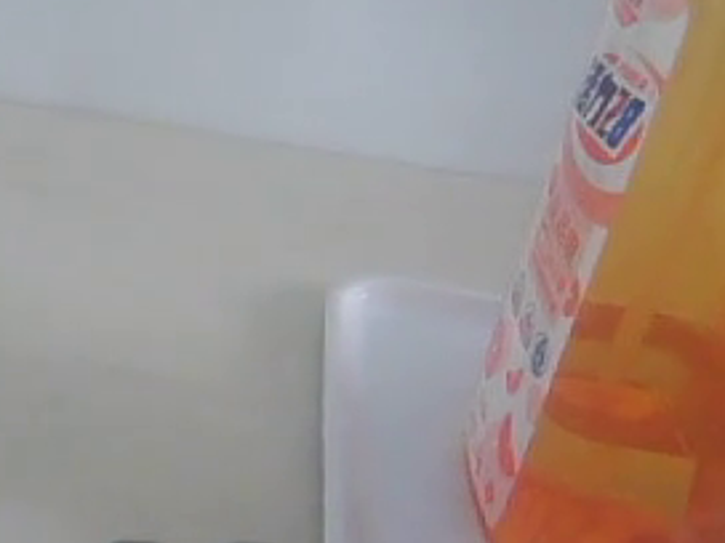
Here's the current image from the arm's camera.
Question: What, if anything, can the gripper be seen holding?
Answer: Nothing that can be seen

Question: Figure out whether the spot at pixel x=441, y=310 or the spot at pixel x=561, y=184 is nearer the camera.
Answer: spot at pixel x=561, y=184

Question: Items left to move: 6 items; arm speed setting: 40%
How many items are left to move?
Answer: 6 items

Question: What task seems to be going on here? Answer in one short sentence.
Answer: The robot seems to be moving an orange packaged item onto or off a white tray.

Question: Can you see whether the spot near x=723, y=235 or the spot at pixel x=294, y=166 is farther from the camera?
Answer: spot at pixel x=294, y=166

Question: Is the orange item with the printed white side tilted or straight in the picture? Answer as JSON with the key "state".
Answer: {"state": "tilted"}

